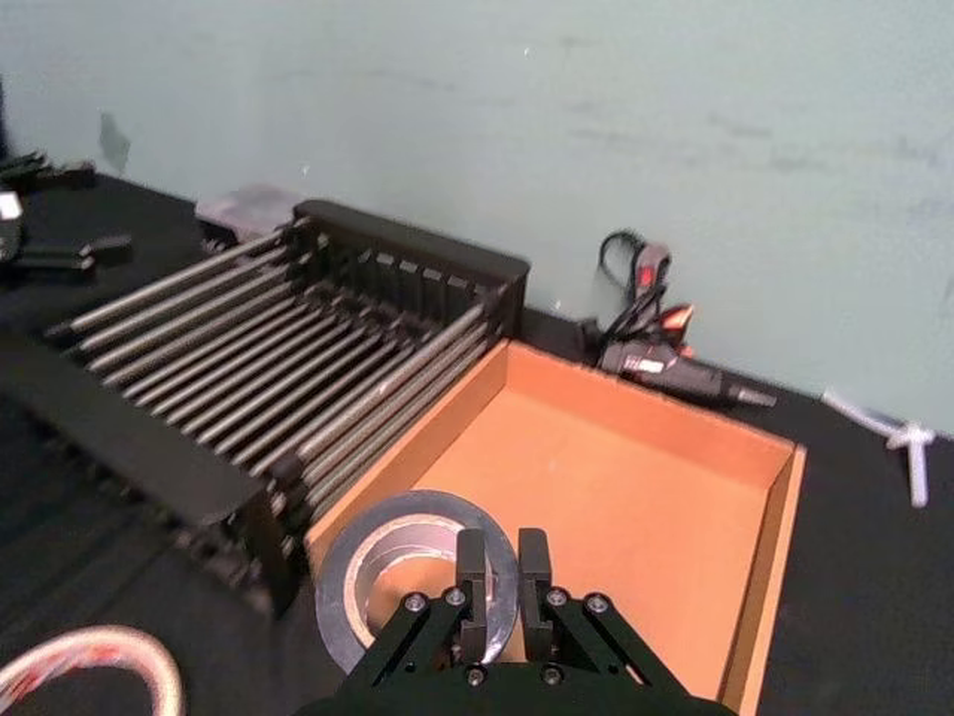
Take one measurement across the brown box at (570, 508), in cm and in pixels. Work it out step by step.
Real span ≈ 20.1 cm
Endpoints: (394, 447), (780, 582)
Apparent span = √((780 - 394)² + (582 - 447)²) = 409 px
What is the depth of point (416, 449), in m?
0.342
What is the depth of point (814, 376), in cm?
43.1
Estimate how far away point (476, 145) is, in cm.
48.6
